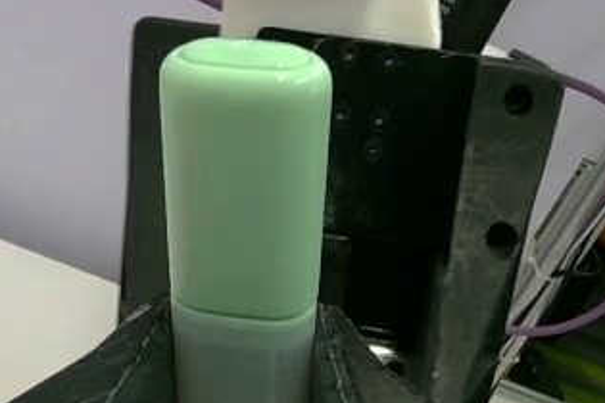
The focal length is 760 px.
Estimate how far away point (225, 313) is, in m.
0.114
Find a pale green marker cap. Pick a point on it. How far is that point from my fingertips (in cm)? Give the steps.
Where the fingertips would meet: pixel (243, 318), depth ≈ 14.9 cm
Pale green marker cap: pixel (242, 102), depth ≈ 9.7 cm
Forward = object depth - fingertip depth = 9.7 - 14.9 = -5.2 cm
Right of the fingertips ≈ 0.2 cm
Down from the fingertips ≈ -3.3 cm
Total distance = sqrt(forward^2 + right^2 + down^2) = sqrt((-5.2)^2 + 0.2^2 + (-3.3)^2) = 6.2 cm
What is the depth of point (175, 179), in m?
0.106
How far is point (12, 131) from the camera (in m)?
0.777
